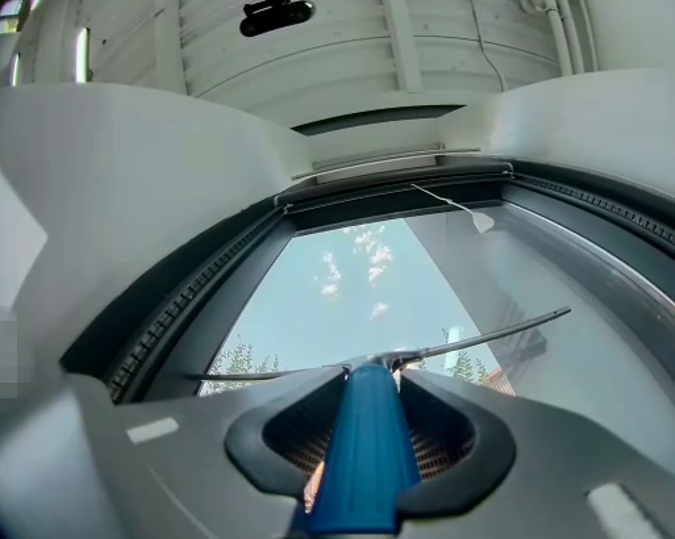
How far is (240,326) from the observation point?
1.015 ft

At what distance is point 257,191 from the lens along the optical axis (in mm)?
486

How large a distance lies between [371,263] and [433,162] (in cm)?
104.5

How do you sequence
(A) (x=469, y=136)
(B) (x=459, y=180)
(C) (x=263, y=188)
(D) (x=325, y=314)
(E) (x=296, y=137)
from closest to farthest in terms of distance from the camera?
(D) (x=325, y=314) < (B) (x=459, y=180) < (C) (x=263, y=188) < (A) (x=469, y=136) < (E) (x=296, y=137)

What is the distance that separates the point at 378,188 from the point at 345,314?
338 mm

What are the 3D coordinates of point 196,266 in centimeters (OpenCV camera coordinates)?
(-20.3, -0.5, 26.5)

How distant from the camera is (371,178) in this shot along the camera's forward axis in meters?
0.487

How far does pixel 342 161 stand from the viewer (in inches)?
42.21

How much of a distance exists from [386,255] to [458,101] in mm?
1318

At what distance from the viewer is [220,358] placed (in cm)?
23.6

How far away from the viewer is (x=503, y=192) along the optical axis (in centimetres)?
44.3

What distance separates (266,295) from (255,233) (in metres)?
0.123

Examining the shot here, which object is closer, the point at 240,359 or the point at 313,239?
the point at 240,359

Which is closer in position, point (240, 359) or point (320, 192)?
point (240, 359)

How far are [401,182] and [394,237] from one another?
15.0cm

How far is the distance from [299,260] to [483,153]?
0.782m

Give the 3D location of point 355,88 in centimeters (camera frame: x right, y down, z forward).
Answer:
(7.7, -125.1, 109.9)

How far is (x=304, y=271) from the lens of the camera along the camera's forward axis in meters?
0.426

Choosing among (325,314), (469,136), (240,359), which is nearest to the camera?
(240,359)

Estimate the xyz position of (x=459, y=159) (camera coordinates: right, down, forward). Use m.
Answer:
(0.550, -0.522, 0.744)

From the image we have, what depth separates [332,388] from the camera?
0.306ft

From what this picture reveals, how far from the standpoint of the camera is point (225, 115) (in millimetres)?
358

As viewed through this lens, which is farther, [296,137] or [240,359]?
[296,137]
